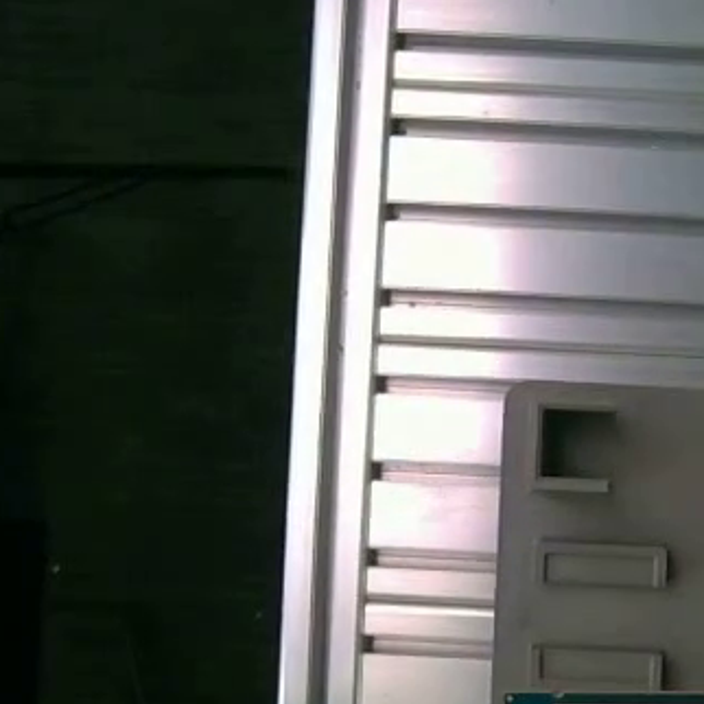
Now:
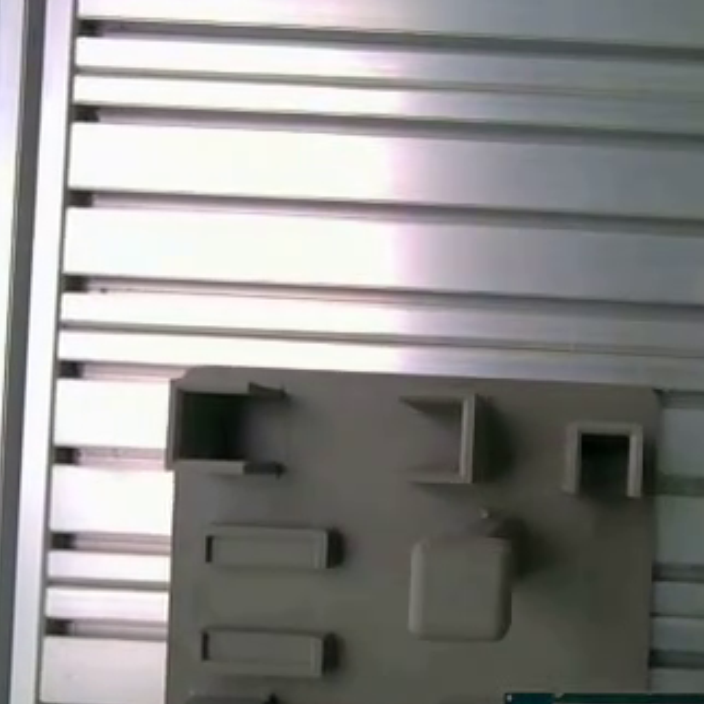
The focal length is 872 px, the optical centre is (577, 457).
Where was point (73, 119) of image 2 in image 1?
[389, 132]
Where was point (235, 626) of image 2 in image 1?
[568, 644]
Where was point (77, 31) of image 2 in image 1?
[394, 45]
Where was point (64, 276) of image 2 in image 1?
[381, 290]
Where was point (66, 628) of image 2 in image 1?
[381, 645]
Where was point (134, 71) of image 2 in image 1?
[452, 84]
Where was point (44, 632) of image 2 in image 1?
[361, 649]
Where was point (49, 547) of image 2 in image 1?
[366, 563]
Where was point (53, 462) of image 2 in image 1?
[370, 477]
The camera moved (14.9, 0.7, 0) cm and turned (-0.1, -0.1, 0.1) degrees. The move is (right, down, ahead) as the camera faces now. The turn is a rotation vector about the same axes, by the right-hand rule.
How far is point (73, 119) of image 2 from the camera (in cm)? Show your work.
Match in image 1: (389, 132)
Lens distortion: too large to triangulate
Depth by eye ≈ 40.3 cm
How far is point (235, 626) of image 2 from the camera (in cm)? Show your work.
Match in image 1: (568, 644)
Lens distortion: small
Corrected for the turn = (568, 644) rotated by (0.1, 0.1, -0.1) degrees = (570, 642)
Disparity in x = 570 − 235 = 335 px
Pixels from centre = 570 − 577 = -7 px
Depth = (focal length × move right − pixels from centre × move ahead) ÷ disparity = (872 × 14.9 − (-7) × 0) ÷ 335 = (12992.8 − 0) ÷ 335 = 12992.8 ÷ 335 = 38.8 cm
